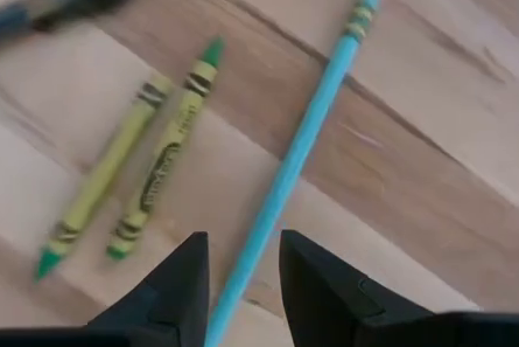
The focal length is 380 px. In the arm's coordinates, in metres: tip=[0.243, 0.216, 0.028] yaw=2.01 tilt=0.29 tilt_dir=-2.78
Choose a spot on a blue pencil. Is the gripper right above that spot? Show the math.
Blue pencil: pixel (356, 29)
Where the gripper would land: (229, 220)
Error right in the picture ≈ 0.051 m
Error up in the picture ≈ 0.076 m
Picture right, in the arm's axes = (cos(yaw), sin(yaw)) = (cos(2.01), sin(2.01)) = (-0.425, 0.905)
Picture up, in the arm's axes = (-sin(yaw), cos(yaw)) = (-0.905, -0.425)
Move = error right × picture right + error up × picture up = 0.051 × (-0.425, 0.905) + 0.076 × (-0.905, -0.425) = (-0.090, 0.014) m
Target = tip + move = (0.243, 0.216) + (-0.090, 0.014) = (0.153, 0.230) m
Length of the move = √((-0.090)² + 0.014²) = 0.091 m
Lined up (within 0.02 m)? 0.091 ≥ 0.02, so no
